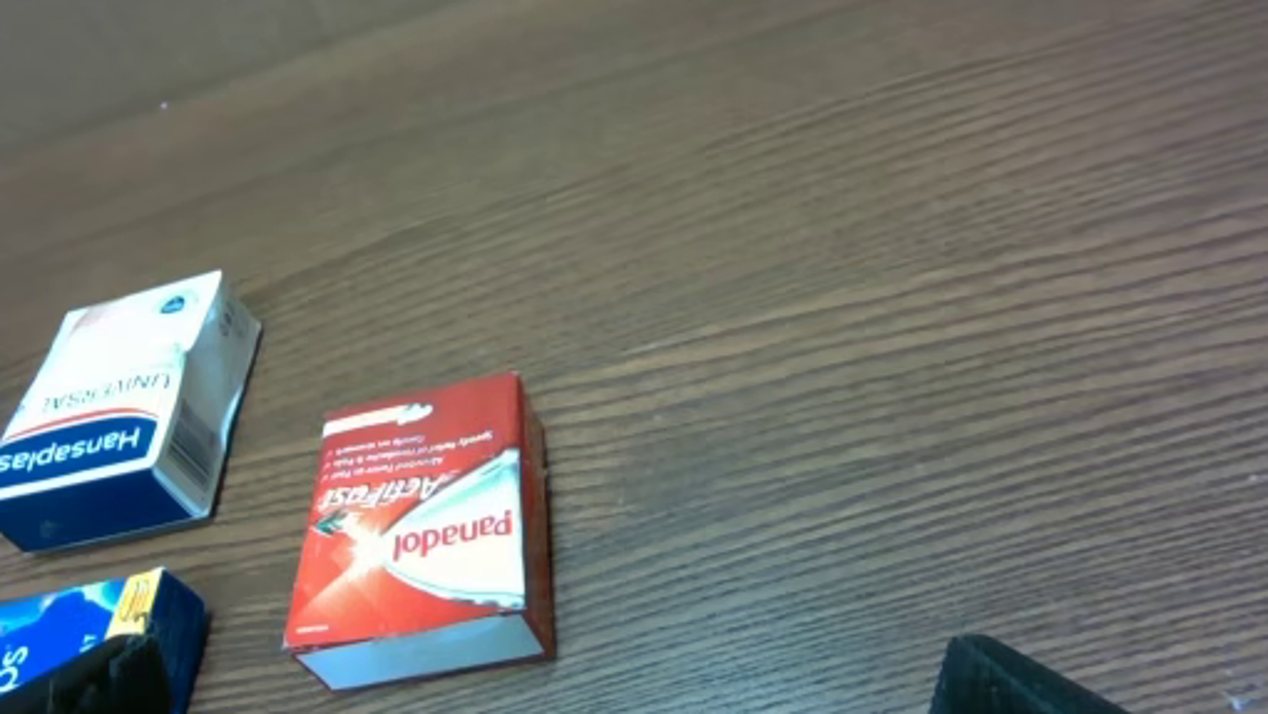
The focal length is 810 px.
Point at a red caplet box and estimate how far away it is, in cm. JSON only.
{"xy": [423, 588], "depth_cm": 21.9}
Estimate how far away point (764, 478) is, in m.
0.252
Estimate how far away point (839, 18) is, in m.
0.420
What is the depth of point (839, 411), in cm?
26.1
